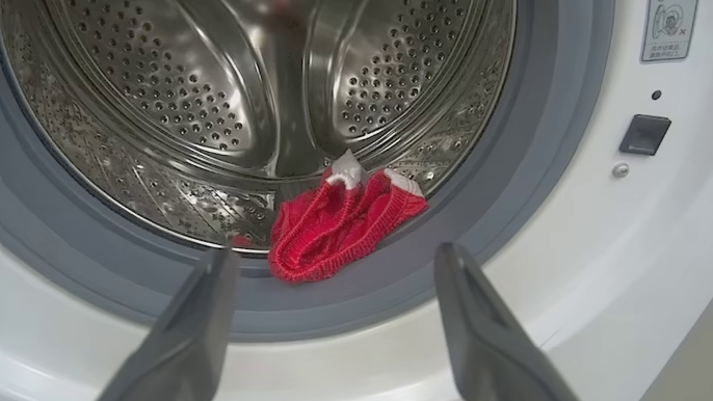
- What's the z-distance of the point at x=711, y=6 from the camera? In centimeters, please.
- Approx. 23.5 cm.
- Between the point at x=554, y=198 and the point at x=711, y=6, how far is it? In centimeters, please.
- Approx. 12.0 cm.
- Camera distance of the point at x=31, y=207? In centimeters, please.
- Approx. 25.1 cm.
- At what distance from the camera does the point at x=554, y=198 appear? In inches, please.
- Approx. 11.4 in.
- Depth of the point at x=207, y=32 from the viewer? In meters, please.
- Approx. 0.537 m.
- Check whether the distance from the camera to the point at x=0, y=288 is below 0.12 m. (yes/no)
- No.
